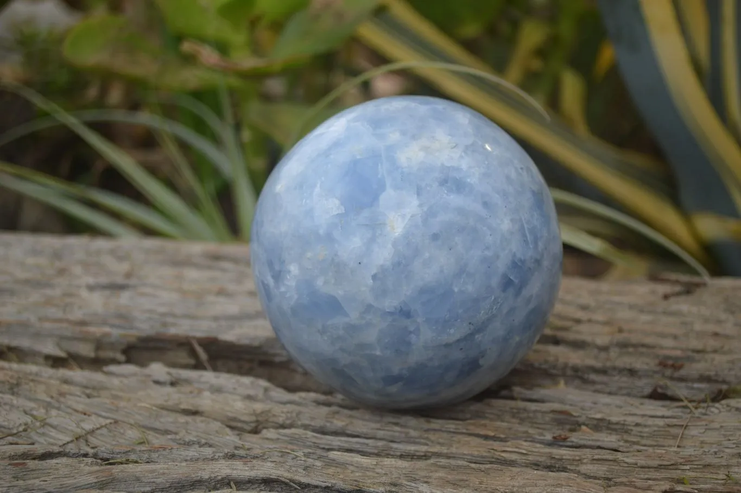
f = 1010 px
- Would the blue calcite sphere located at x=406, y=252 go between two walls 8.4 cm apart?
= no
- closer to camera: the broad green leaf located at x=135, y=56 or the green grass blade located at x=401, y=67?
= green grass blade
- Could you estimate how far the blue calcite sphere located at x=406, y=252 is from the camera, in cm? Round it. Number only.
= 33
